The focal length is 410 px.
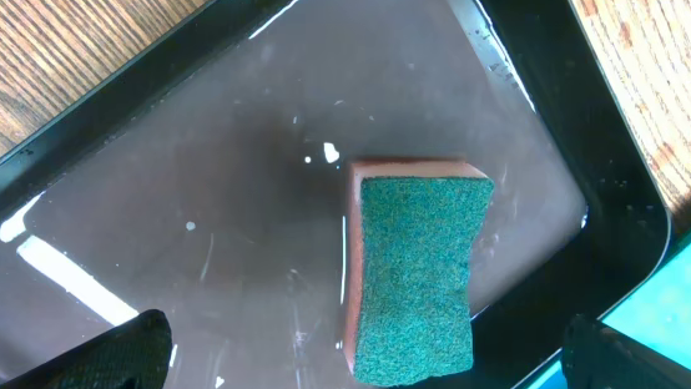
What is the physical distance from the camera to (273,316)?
0.187 metres

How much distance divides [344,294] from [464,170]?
0.079 m

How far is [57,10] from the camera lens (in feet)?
0.486

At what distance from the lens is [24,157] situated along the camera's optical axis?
0.134 metres

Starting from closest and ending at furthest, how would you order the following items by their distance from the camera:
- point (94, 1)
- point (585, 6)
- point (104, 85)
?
point (104, 85), point (94, 1), point (585, 6)

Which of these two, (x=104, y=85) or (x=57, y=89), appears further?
(x=57, y=89)

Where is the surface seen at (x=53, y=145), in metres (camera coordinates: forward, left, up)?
(0.146, 0.102, 0.017)

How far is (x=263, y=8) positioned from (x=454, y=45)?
0.080m

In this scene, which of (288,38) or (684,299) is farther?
(684,299)

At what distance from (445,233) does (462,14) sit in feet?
0.306

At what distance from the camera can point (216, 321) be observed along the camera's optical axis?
7.19 inches

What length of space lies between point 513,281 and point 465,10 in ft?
0.436

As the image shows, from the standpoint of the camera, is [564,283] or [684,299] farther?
[684,299]

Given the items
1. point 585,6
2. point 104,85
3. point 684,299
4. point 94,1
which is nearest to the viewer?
point 104,85

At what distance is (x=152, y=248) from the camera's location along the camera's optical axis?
0.170 m

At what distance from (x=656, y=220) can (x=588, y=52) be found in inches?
3.25

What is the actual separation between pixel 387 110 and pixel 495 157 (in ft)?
0.189

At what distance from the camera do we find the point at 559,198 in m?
0.197

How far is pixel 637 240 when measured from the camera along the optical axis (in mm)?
176

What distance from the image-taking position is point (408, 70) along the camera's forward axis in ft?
0.560

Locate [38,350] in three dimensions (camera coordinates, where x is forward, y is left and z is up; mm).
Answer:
(172, 126, -64)

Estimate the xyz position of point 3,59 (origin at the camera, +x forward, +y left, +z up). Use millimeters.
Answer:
(149, 122, 48)

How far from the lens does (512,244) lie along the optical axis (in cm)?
20.0
